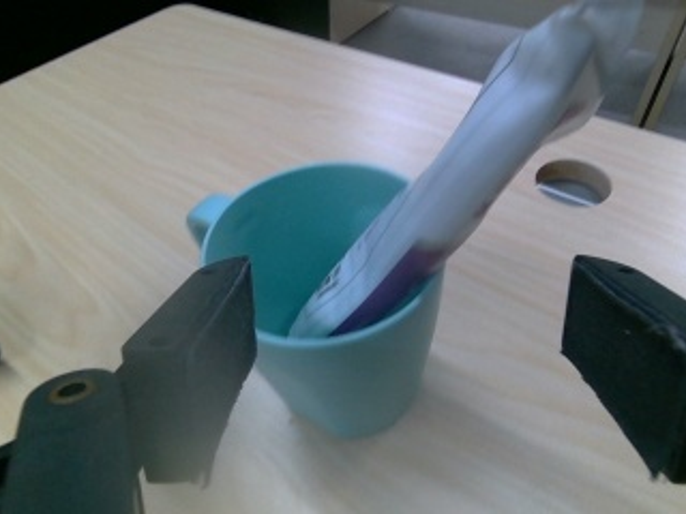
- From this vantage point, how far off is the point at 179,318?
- 0.075 m
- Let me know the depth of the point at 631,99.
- 1.361 m
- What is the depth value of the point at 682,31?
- 1.124 m
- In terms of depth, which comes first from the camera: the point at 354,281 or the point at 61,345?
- The point at 354,281
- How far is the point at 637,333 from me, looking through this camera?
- 0.073 m
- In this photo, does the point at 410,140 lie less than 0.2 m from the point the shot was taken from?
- No
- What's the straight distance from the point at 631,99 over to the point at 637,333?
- 1.608 m
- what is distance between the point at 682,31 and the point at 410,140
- 1.206 m
